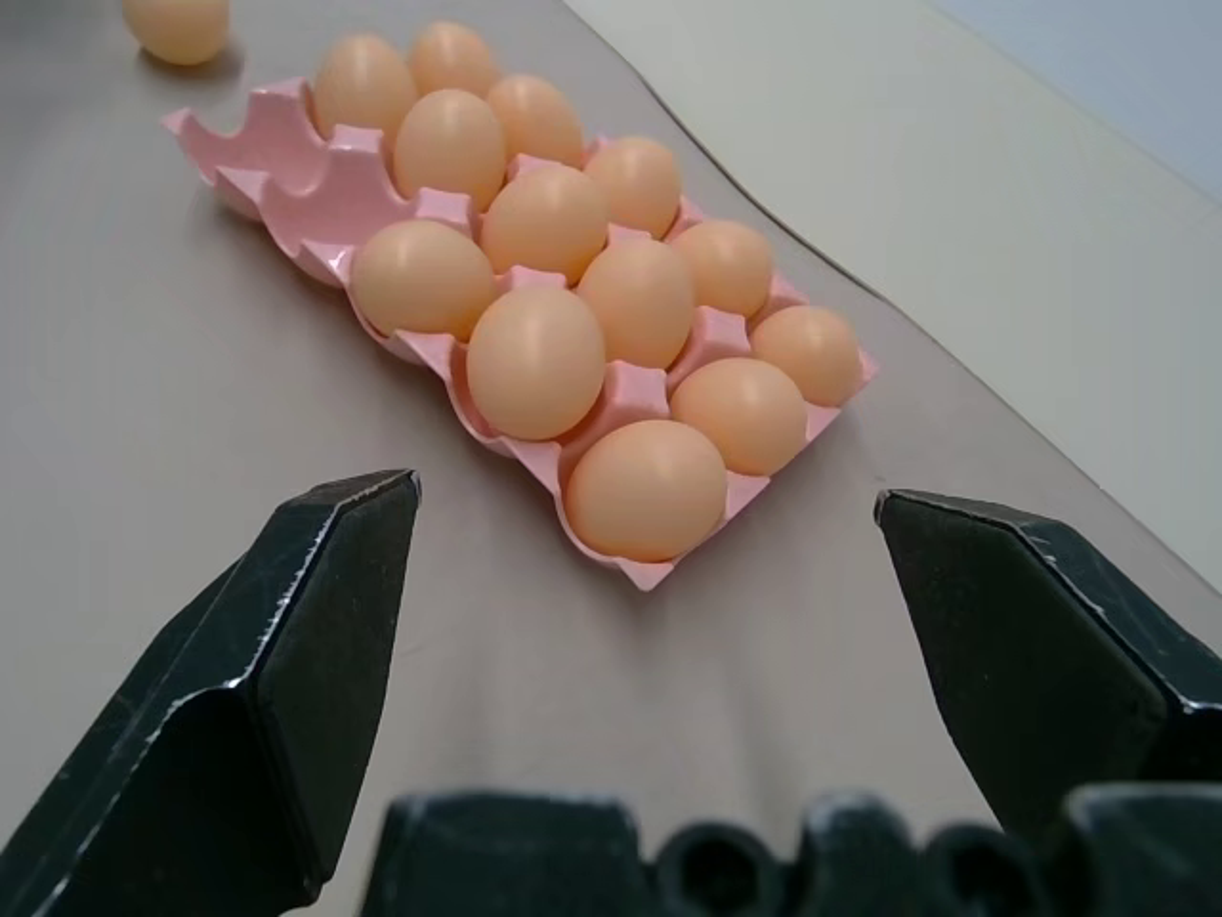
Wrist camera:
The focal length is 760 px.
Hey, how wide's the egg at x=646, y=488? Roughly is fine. About 0.04 metres.
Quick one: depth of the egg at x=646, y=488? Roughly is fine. About 0.20 metres.
